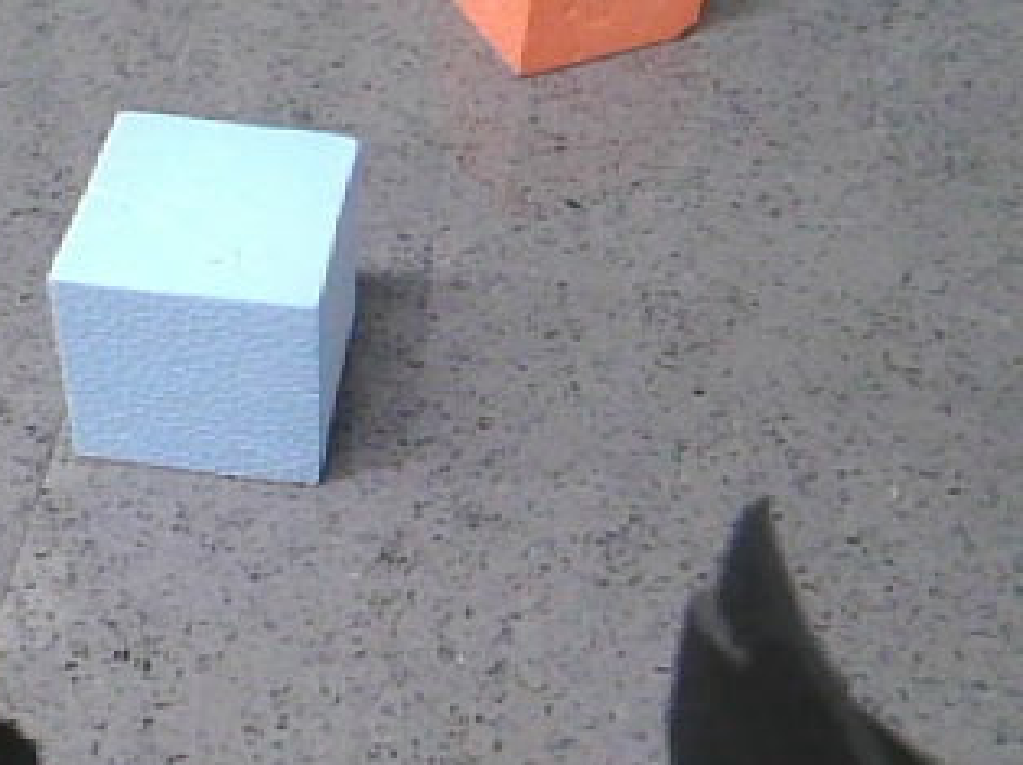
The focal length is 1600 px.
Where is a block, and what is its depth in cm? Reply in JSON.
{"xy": [206, 255], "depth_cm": 34.8}
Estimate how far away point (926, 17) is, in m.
0.516
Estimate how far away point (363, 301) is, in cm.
42.2
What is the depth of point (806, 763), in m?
0.090
